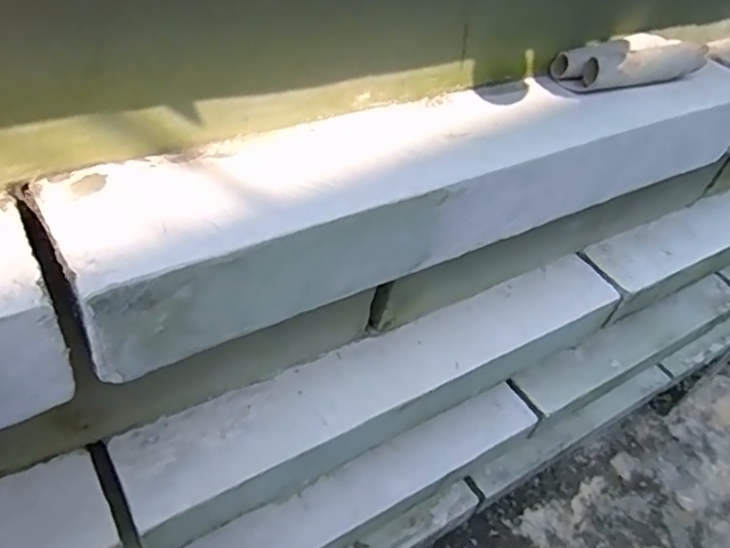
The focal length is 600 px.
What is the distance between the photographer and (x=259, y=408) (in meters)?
0.552

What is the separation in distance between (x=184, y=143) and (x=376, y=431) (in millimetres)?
360

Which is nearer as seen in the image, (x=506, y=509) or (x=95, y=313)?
(x=95, y=313)

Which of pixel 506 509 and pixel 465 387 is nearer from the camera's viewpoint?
pixel 465 387

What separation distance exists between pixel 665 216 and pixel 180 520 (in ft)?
2.508

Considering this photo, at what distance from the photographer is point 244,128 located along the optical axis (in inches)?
14.18

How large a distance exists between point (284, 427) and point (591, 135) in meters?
0.354

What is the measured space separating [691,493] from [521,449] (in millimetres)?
961

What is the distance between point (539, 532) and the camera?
65.43 inches

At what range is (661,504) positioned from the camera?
1803mm

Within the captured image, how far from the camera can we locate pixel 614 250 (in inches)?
31.90

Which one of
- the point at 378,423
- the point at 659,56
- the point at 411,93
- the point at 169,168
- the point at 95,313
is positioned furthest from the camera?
the point at 378,423

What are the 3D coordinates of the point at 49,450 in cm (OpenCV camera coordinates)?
(-25.5, 14.2, 47.2)

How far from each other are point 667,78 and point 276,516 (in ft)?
2.143

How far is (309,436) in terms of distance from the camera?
544 mm

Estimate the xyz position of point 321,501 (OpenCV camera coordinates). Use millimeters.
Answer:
(-57, 301, 787)

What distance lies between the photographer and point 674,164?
550 mm

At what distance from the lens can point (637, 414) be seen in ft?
6.493

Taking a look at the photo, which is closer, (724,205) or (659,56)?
(659,56)

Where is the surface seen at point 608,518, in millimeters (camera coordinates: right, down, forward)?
(693, 696, 1735)

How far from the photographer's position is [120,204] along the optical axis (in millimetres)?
303

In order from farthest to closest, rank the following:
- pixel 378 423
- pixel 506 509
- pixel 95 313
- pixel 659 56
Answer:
pixel 506 509 → pixel 378 423 → pixel 659 56 → pixel 95 313

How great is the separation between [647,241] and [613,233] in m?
0.057
